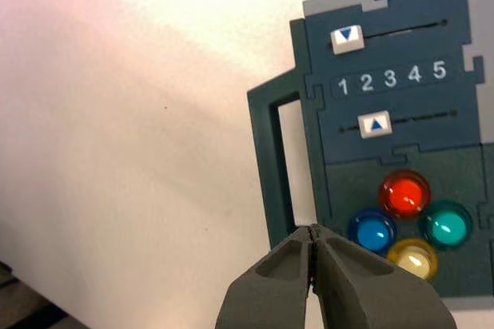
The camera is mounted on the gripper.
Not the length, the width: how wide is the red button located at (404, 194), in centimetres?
3.2 centimetres
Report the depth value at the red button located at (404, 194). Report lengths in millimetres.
215 millimetres
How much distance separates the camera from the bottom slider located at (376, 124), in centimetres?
20.8 centimetres
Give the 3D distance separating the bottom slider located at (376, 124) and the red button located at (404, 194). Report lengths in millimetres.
48 millimetres
